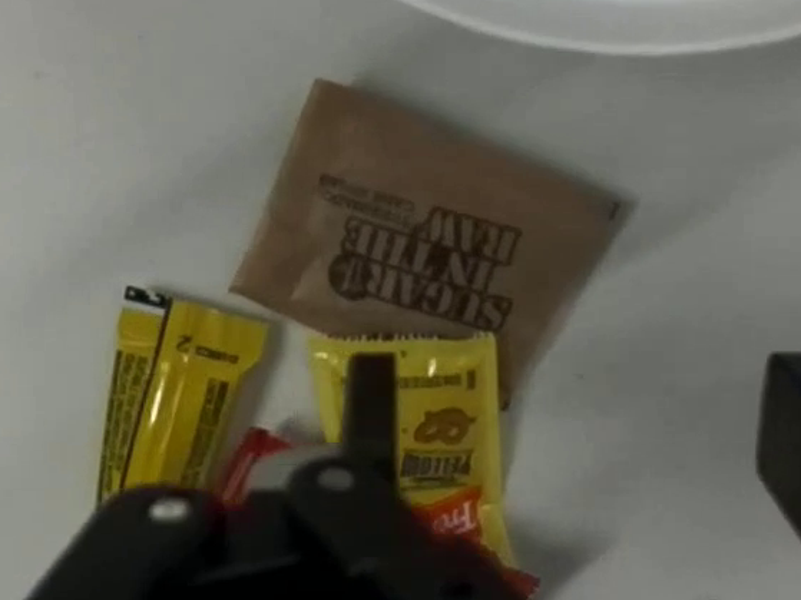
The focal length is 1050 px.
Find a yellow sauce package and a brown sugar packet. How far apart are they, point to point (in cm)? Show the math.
Yellow sauce package: at (207, 354), depth: about 21.5 cm
Brown sugar packet: at (429, 236), depth: about 20.7 cm
Difference in the image plane: about 5.1 cm
Depth difference = 21.5 - 20.7 = 0.8 cm
Total distance = sqrt(difference in the image plane^2 + depth difference^2) = sqrt(5.1^2 + 0.8^2) = 5.2 cm
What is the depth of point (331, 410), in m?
0.222
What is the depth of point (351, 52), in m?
0.197
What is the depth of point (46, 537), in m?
0.238
